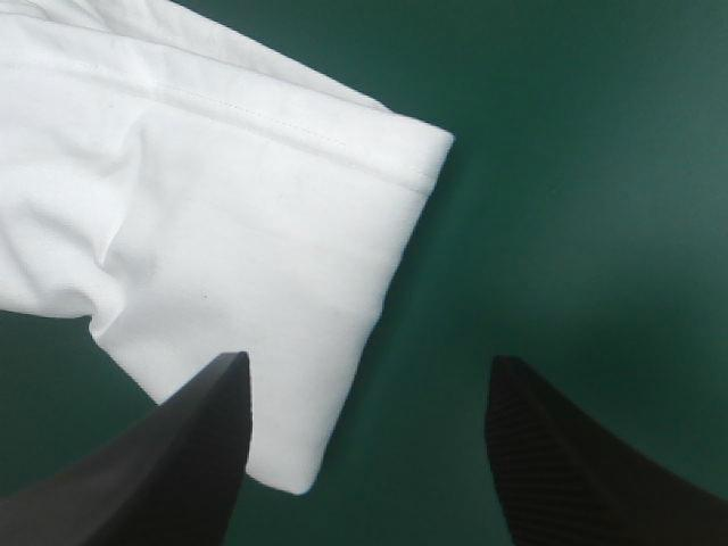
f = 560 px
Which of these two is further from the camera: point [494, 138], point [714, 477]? point [494, 138]
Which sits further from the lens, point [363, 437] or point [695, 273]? point [363, 437]
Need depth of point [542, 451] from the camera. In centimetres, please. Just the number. 9.0
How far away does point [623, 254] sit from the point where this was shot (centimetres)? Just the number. 17.8
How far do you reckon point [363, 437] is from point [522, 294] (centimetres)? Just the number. 8.4
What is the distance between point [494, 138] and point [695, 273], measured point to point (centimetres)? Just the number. 7.7
